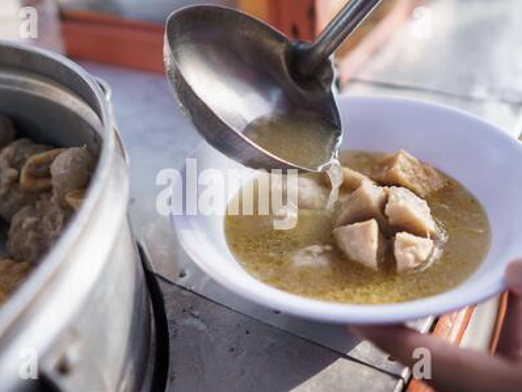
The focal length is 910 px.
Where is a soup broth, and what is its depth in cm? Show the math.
Location: (348, 273)
Edges: (235, 254), (489, 239)
Apparent size = √((489 - 235)² + (254 - 239)²) = 254 px
Real size ≈ 13.2 cm
Depth = focal length × real size / apparent size = 910 × 13.2 / 254 = 47.3 cm
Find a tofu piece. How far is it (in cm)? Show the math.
Location: (409, 175)
Edges: (381, 165), (445, 184)
Apparent size = √((445 - 381)² + (184 - 165)²) = 67 px
Real size ≈ 3.7 cm
Depth = focal length × real size / apparent size = 910 × 3.7 / 67 = 50.3 cm
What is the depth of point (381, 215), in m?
0.481
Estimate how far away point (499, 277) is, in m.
0.416
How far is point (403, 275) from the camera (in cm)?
45.6
